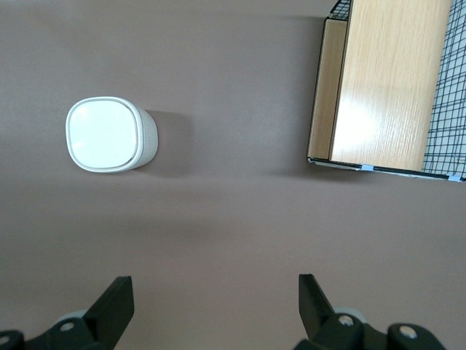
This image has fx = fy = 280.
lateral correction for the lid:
Left.
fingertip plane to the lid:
34.0 centimeters.
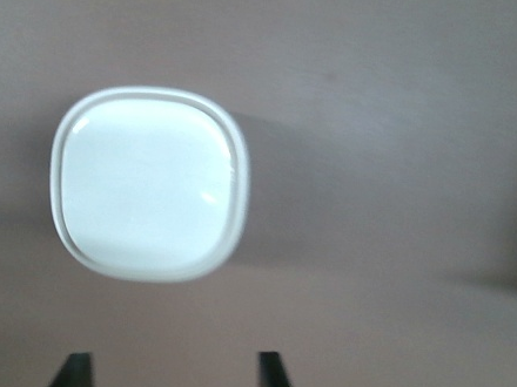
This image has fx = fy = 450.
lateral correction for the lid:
Left.
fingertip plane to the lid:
15.0 centimeters.
